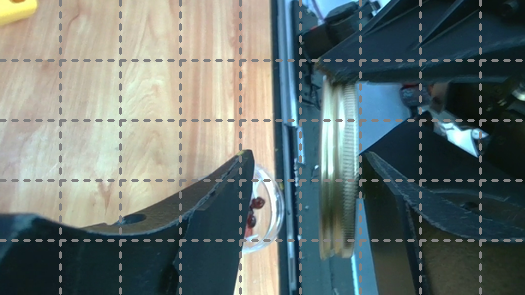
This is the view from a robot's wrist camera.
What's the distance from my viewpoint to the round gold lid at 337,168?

4 in

